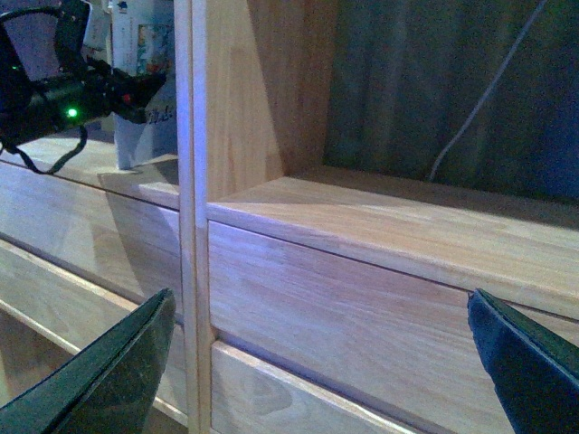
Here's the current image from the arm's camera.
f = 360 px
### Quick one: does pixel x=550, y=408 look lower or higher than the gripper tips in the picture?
In the picture, pixel x=550, y=408 appears lower than the gripper tips.

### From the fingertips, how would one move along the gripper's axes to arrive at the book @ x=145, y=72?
The move is 7.1 inches left, 0.4 inches up and 14.8 inches forward.

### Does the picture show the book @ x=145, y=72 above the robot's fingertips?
Yes.

